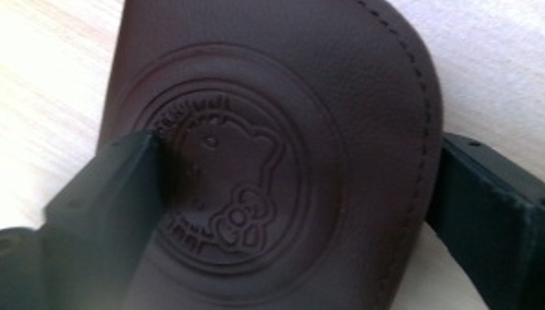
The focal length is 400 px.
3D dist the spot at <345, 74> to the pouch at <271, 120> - 0.019 m.
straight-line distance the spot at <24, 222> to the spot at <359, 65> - 0.141 m.
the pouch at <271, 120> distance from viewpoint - 0.090 m.
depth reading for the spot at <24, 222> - 0.152 m.
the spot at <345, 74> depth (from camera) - 0.084 m.
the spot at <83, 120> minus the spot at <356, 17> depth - 0.053 m.
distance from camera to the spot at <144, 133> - 0.086 m.
